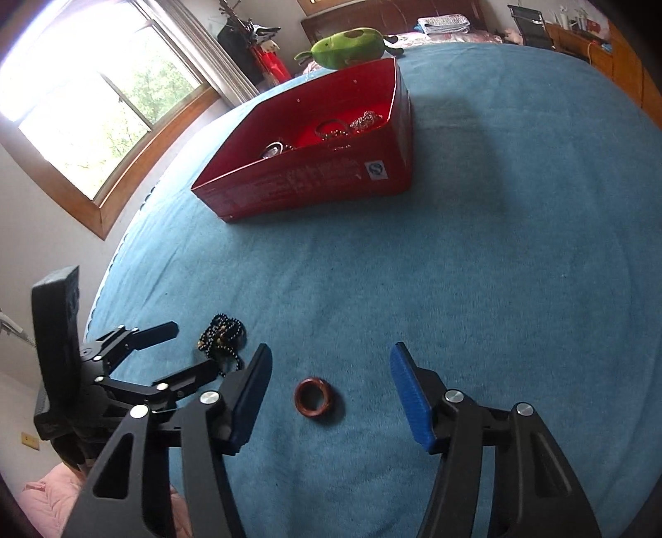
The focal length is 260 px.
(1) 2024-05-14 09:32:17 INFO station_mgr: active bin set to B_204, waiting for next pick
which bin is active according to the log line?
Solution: The active bin is B_204.
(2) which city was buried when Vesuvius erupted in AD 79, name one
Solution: Pompeii was buried by the eruption of Vesuvius in AD 79.
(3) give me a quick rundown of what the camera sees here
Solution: A blue cloth-covered surface holds an open box with some jewelry inside, plus a beaded item and a small ring lying loose in front of it. Black gripper jaws come in from the bottom of the frame. Behind are a window on the left, a green object near the box and some room clutter at the back.
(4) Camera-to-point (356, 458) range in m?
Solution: 0.132 m.
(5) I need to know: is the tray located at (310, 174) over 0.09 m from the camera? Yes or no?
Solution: Yes.
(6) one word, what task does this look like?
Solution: Tidying
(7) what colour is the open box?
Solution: Red
